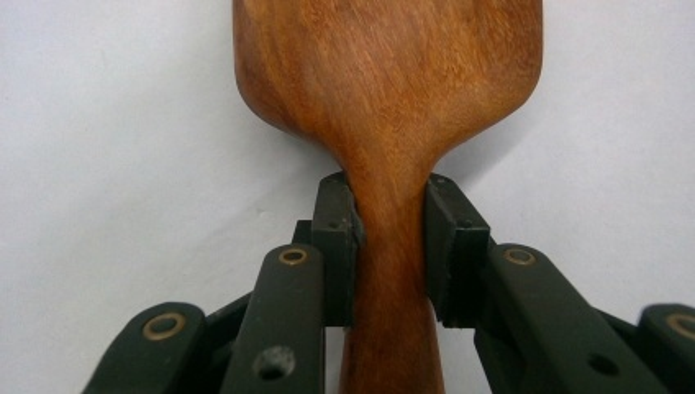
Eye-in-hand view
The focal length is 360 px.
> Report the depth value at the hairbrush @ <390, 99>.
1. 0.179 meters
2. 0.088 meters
2
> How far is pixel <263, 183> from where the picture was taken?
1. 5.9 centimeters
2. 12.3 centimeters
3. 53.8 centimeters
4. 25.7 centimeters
2
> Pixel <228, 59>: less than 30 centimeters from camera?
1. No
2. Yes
2
